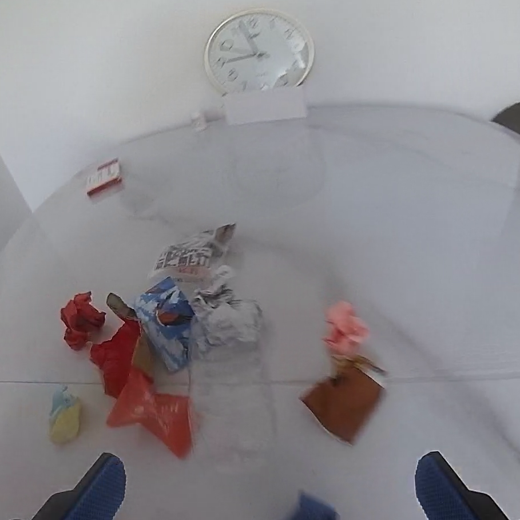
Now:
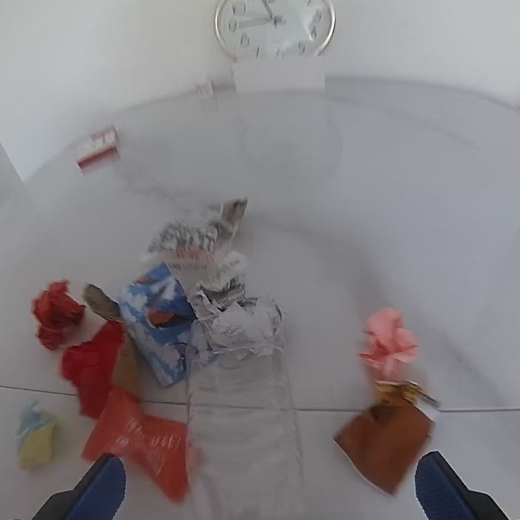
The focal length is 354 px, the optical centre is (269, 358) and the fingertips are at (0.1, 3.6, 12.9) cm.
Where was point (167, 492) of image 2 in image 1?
[174, 450]
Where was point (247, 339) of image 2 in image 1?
[235, 331]
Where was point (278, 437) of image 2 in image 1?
[259, 403]
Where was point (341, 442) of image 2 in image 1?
[308, 405]
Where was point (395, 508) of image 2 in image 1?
[353, 452]
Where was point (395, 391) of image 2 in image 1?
[349, 364]
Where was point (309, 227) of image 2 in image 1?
[287, 243]
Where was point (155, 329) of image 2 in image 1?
[164, 326]
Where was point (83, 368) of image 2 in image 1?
[105, 360]
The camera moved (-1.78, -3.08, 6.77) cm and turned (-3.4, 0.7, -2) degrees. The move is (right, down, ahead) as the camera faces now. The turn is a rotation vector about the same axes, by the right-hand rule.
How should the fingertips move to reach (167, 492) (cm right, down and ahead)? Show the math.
In image 1: (174, 450)
Lens distortion: too large to triangulate
Depth by eye ≈ 20.3 cm
Right of the camera ≈ -6.3 cm
Down from the camera ≈ 8.4 cm
From the fingertips = (right, down, depth) - fingertips = (-6.3, 8.4, 20.3) - (0.1, 3.6, 12.9) = (-6.4, 4.8, 7.4) cm
Between the fingers? no
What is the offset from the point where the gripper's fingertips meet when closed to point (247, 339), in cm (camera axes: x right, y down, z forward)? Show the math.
In image 1: (235, 331)
Lens distortion: small
With the camera's turn undone = (235, 331) rotated by (3.4, -0.7, 2) degrees = (232, 308)
Disparity in y = 308 - 339 = -31 px
Pixels from centre = 308 - 358 = -50 px
Depth = (focal length × move down - pixels from centre × move ahead) / disparity = (354 × (-3.08) - (-50) × 6.77) / (-31) = (-1090.32 - (-338.5)) / (-31) = -751.82 / (-31) = 24.3 cm
Right of the camera = (x - centre x) × depth / focal length = (247 - 269) × 24.3 / 354 = -1.5 cm
Down from the camera = (y - centre y) × depth / focal length = (339 - 358) × 24.3 / 354 = -1.3 cm
From the fingertips = (right, down, depth) - fingertips = (-1.5, -1.3, 24.3) - (0.1, 3.6, 12.9) = (-1.6, -4.9, 11.4) cm
Between the fingers? no
